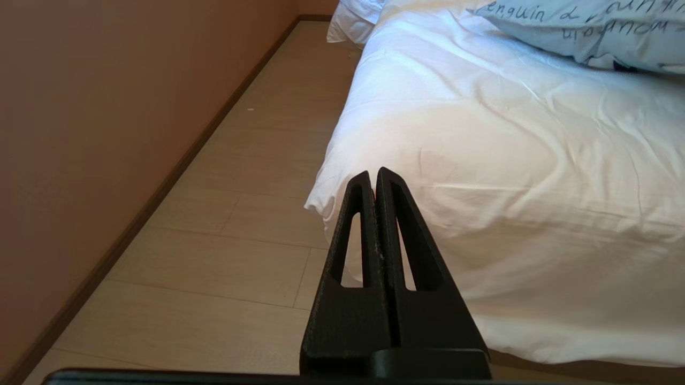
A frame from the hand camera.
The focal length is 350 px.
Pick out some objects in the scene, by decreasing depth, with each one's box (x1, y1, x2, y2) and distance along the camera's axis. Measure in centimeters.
1. white pillow: [327, 0, 385, 47], 125.5 cm
2. white printed pillow: [471, 0, 685, 74], 45.0 cm
3. bed with white sheet: [306, 0, 685, 366], 41.4 cm

